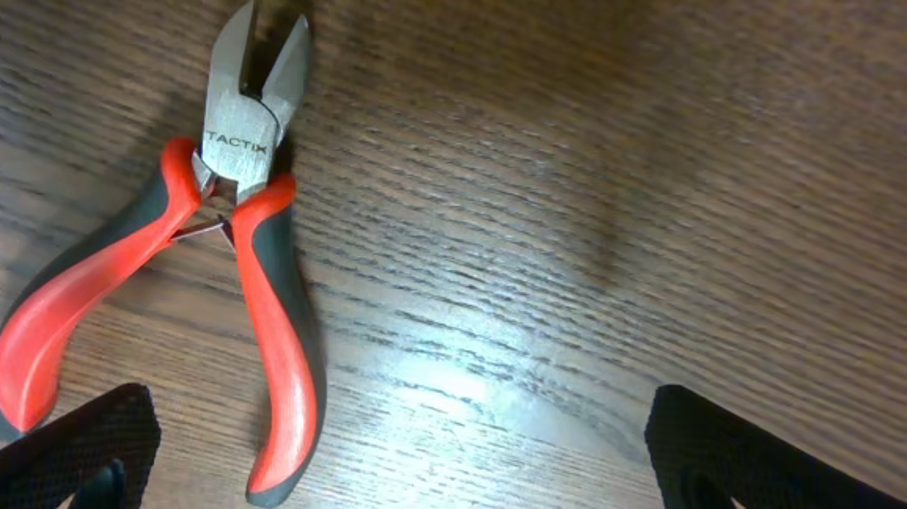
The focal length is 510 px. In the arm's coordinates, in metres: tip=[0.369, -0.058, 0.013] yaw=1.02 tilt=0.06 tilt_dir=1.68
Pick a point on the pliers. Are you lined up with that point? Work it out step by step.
Pliers: pixel (249, 118)
Going straight down, the gripper lands at: (394, 338)
Error right in the image ≈ -0.025 m
Error up in the image ≈ 0.052 m
Image right, in the arm's axes = (cos(yaw), sin(yaw)) = (cos(1.02), sin(1.02)) = (0.523, 0.852)
Image up, in the arm's axes = (-sin(yaw), cos(yaw)) = (-0.852, 0.523)
Move = error right * image right + error up * image up = -0.025 * (0.523, 0.852) + 0.052 * (-0.852, 0.523) = (-0.057, 0.006) m
Target = tip + move = (0.369, -0.058) + (-0.057, 0.006) = (0.312, -0.052) m
Distance to move = sqrt((-0.057)^2 + 0.006^2) = 0.057 m
Lined up (within 0.02 m)? 0.057 >= 0.02, so no
